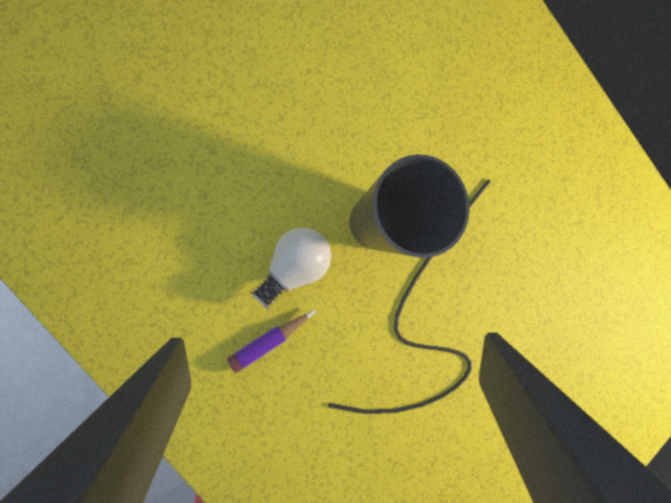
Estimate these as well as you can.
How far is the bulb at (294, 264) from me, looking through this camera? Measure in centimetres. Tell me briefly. Depth: 36.8cm.
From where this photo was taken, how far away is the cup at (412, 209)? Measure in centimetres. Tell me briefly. Roughly 41.3cm from the viewpoint.
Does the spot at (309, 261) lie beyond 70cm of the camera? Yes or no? no
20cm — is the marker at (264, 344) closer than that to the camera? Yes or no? no
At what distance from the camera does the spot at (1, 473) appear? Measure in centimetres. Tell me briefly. 107.8cm.
